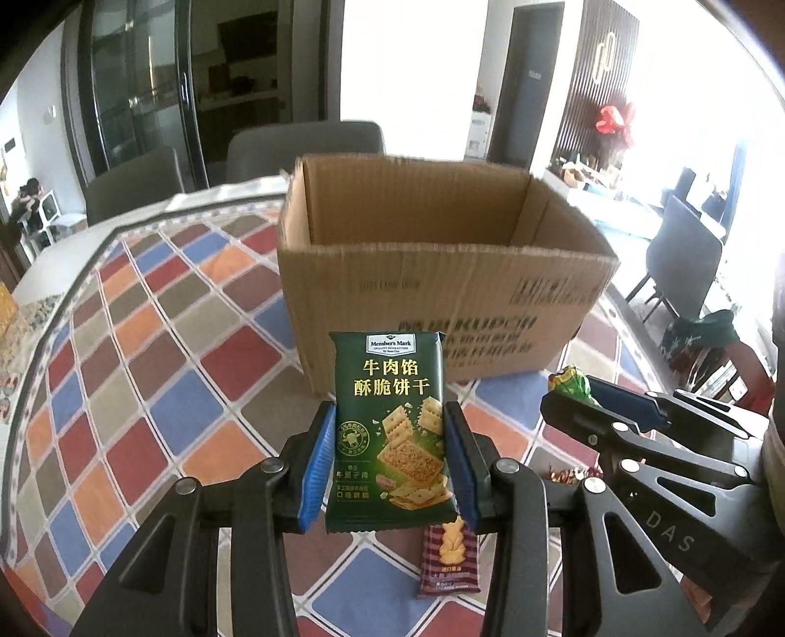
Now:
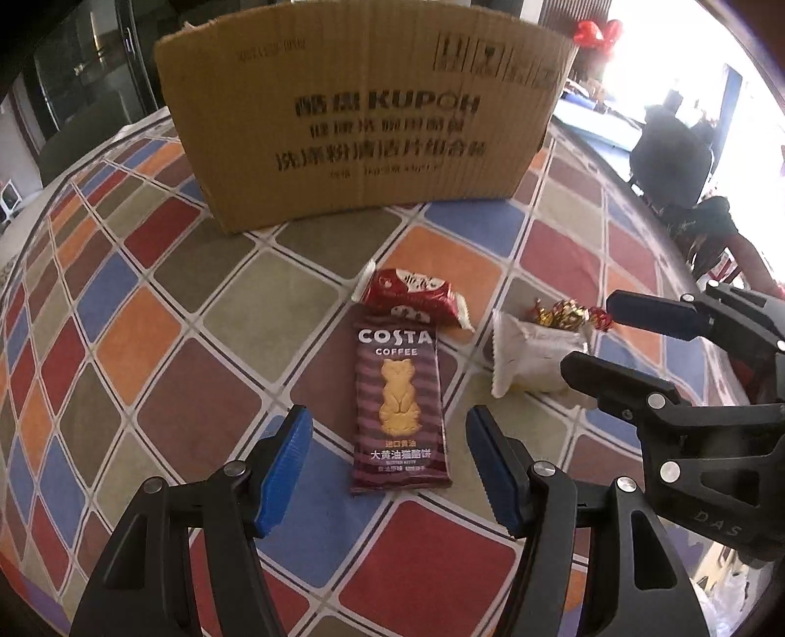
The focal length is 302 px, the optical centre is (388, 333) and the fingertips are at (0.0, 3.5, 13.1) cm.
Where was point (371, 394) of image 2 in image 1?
[434, 539]
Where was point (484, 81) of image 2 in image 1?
[544, 306]
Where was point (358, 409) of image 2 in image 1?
[425, 548]
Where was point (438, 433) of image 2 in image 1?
[475, 562]
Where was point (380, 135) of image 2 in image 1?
[457, 345]
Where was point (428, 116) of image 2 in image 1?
[495, 333]
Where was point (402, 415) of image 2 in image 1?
[454, 551]
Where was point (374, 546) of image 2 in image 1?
[426, 628]
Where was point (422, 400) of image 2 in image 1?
[467, 542]
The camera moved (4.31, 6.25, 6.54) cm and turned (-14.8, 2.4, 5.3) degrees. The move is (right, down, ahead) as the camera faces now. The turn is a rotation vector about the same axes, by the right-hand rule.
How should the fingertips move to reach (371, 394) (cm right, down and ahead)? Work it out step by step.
In image 1: (434, 539)
Lens distortion: too large to triangulate
Estimated depth ≈ 14.0 cm
Right of the camera = (x - centre x) · depth / focal length = (371 - 388) · 14.0 / 302 = -0.8 cm
Down from the camera = (y - centre y) · depth / focal length = (394 - 333) · 14.0 / 302 = 2.8 cm
From the fingertips = (right, down, depth) - fingertips = (-0.8, 2.8, 14.0) - (0.0, 3.5, 13.1) = (-0.8, -0.7, 0.9) cm
Between the fingers? maybe
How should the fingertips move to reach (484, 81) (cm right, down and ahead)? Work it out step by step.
In image 1: (544, 306)
Lens distortion: too large to triangulate
Estimated depth ≈ 11.7 cm
Right of the camera ≈ 5.3 cm
Down from the camera ≈ -13.9 cm
From the fingertips = (right, down, depth) - fingertips = (5.3, -13.9, 11.7) - (0.0, 3.5, 13.1) = (5.3, -17.4, -1.4) cm
Between the fingers? no
